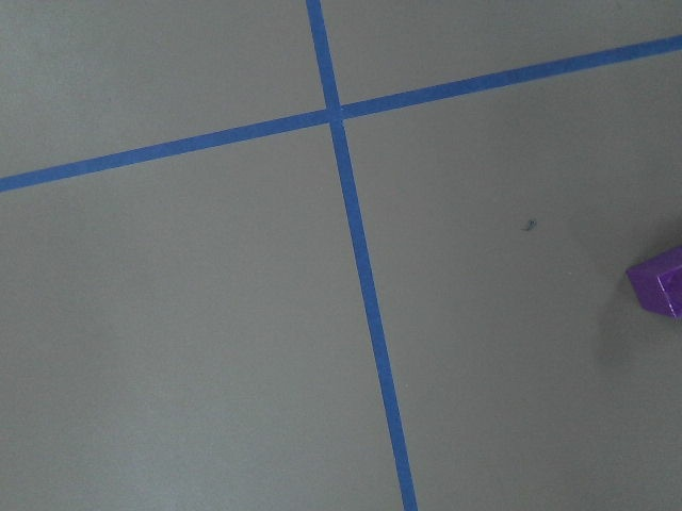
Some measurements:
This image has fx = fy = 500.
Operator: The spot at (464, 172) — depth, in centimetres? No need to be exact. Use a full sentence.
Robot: Seen from the camera, the spot at (464, 172) lies at a depth of 35cm.
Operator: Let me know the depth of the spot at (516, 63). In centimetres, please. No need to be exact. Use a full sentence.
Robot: From where the picture was taken, the spot at (516, 63) is about 34cm away.
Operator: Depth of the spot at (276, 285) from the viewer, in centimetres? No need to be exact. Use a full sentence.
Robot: The distance from the camera to the spot at (276, 285) is 36cm.
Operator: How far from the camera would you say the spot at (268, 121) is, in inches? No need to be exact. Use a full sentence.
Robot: Relative to the camera, the spot at (268, 121) sits at a depth of 14in.
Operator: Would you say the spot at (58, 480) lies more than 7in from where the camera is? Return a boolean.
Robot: True
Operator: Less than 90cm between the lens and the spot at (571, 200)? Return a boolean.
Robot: True
